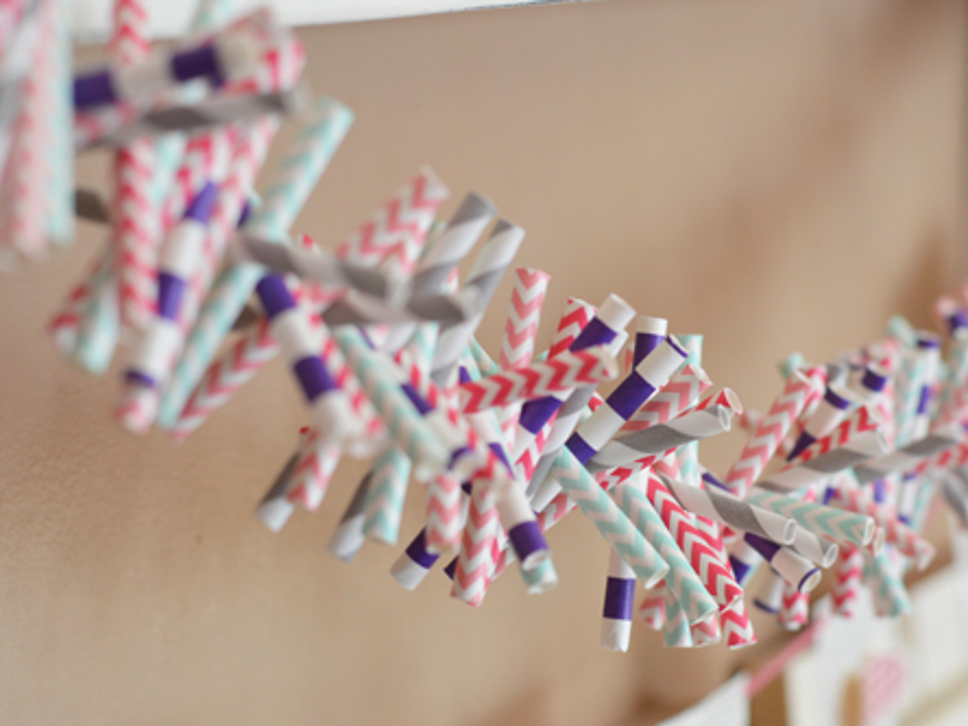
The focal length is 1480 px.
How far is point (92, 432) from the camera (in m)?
0.36
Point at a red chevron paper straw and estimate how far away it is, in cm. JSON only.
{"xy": [537, 380], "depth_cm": 30.7}
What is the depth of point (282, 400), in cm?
40.1
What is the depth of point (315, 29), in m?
0.38
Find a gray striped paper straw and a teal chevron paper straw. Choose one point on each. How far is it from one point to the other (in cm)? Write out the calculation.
Gray striped paper straw: pixel (192, 118), depth ~ 25.8 cm
Teal chevron paper straw: pixel (260, 225), depth ~ 27.8 cm
Gap across the image ~ 1.7 cm
Depth gap = 27.8 - 25.8 = 2.0 cm
Straight-line distance = sqrt(gap across the image**2 + depth gap**2) = sqrt(1.7**2 + 2.0**2) = 2.6 cm
